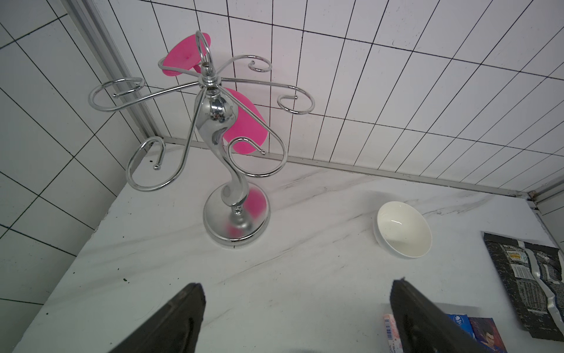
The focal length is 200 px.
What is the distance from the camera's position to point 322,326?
0.357 m

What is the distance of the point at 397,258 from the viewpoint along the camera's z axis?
445mm

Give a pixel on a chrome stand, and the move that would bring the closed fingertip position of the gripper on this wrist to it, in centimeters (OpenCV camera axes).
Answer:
(234, 196), offset (-10.6, -1.7, 28.0)

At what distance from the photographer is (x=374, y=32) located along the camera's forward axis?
0.353 meters

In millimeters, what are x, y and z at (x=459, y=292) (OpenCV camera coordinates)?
(360, 230, 421)

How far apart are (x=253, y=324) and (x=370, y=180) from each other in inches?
16.95

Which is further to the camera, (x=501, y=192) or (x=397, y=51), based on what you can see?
(x=501, y=192)

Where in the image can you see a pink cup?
[243,128]

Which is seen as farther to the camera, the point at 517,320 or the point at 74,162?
the point at 517,320

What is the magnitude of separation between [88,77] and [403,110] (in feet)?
2.165

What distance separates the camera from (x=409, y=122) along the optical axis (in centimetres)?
48.3

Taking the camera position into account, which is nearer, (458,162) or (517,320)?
(517,320)

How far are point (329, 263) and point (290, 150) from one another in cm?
30.3

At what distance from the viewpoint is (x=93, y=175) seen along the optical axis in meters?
0.416

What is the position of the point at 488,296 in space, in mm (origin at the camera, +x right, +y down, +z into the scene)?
(426, 241, 424)

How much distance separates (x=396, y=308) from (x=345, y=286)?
352 millimetres

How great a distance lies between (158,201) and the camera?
44.8 cm

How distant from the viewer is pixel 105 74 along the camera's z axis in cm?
41.2

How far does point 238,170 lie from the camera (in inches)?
12.80
